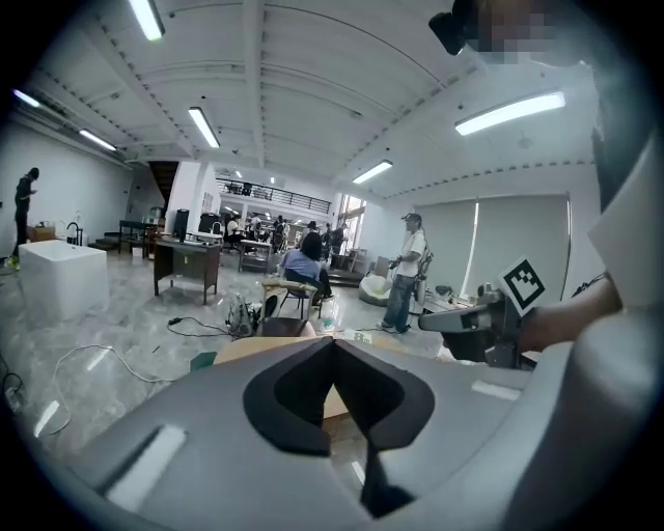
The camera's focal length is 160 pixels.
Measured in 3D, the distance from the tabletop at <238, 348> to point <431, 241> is 4.06 m.
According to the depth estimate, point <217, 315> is 1.55 m from the camera.
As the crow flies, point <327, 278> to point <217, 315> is 1.51 m.
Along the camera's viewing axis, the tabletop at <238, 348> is 0.64 m out.
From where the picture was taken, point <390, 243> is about 4.49 m away.
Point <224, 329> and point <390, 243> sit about 4.44 m from each other.
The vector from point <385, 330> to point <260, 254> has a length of 3.64 m.
